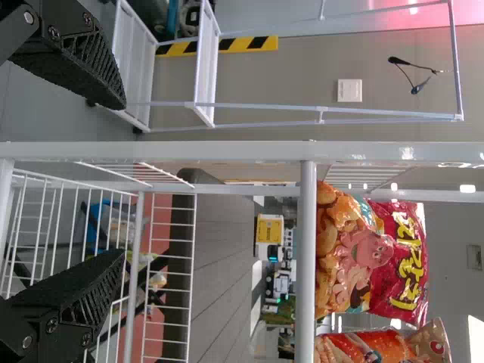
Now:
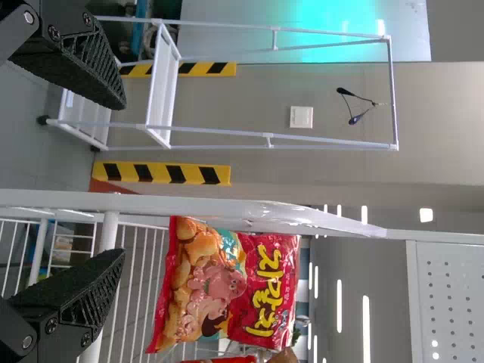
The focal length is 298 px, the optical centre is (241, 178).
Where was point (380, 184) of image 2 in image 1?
hidden
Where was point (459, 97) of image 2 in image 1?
out of view
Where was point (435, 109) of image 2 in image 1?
out of view
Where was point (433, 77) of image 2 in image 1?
out of view
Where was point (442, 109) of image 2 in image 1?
out of view
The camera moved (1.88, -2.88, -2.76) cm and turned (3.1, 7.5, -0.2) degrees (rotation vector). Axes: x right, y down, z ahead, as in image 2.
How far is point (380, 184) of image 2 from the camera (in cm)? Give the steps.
Same point in image 1: hidden, so can't triangulate
Depth by eye ≈ 147.4 cm
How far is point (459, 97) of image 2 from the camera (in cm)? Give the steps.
Same point in image 1: out of view, so can't triangulate
Depth by eye ≈ 150.8 cm
